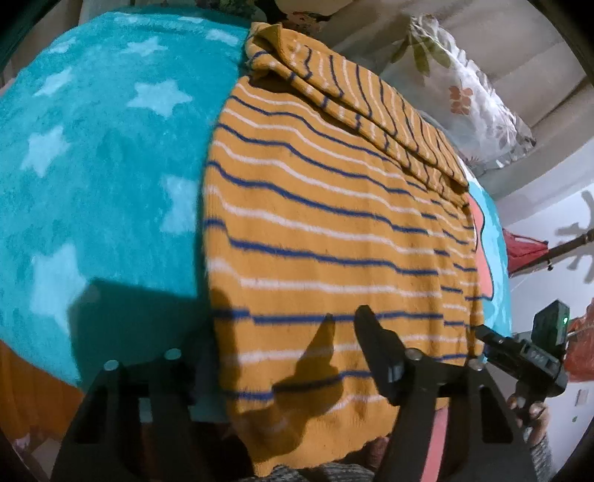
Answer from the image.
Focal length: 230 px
In the actual world, pixel x=159, y=279 is how far from the striped sweater at x=334, y=230? (Unit: centimeters) Tell me briefly.
Answer: About 12.3 cm, straight-line.
Give the depth of pixel x=424, y=118 relative to the camera. (Unit: centimeters) Tell me briefly.
Answer: Pixel x=424, y=118 sits about 39.5 cm away.
How far is the striped sweater at x=334, y=230 from where the picture was taken? (Unit: centimeters) Tell me briefly.
Answer: Around 16.5 cm.
In the actual world, pixel x=415, y=262 is how far from pixel x=308, y=119? (Unit: centimeters) Tell me briefly.
Answer: The distance is about 16.8 cm.
